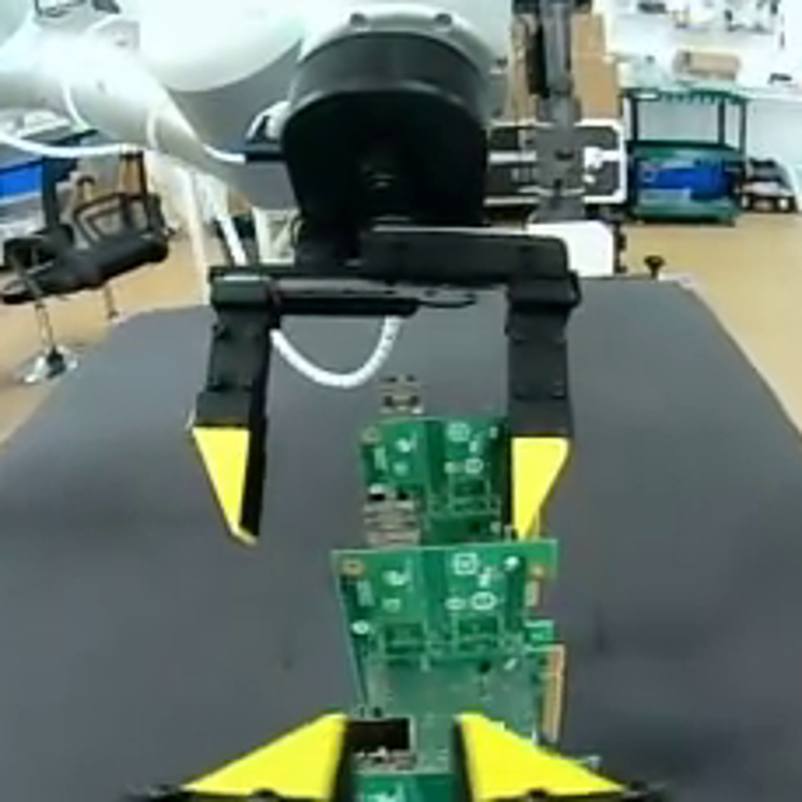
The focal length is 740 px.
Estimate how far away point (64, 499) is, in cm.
51.9
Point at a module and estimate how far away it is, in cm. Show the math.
Location: (450, 635)
Edges: (354, 671), (560, 658)
Span in the image = sqrt((560 - 354)^2 + (671 - 658)^2) = 206 px
Real span: about 6.7 cm
Depth = focal length * real span / span in the image = 740 * 6.7 / 206 = 24.1 cm
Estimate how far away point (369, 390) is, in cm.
62.0
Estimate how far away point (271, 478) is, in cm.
51.9
